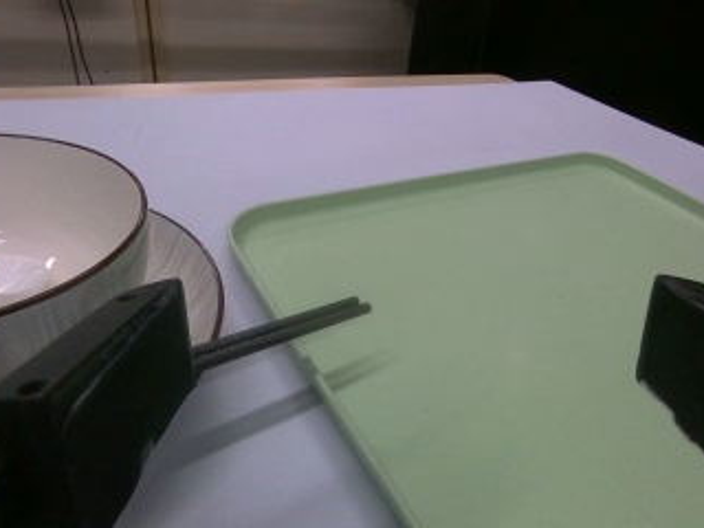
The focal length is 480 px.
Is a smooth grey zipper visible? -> Nope
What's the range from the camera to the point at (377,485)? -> About 17.4 centimeters
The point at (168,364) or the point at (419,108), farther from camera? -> The point at (419,108)
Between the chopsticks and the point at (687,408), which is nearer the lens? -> The point at (687,408)
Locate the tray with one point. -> (518,309)
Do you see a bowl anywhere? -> Yep
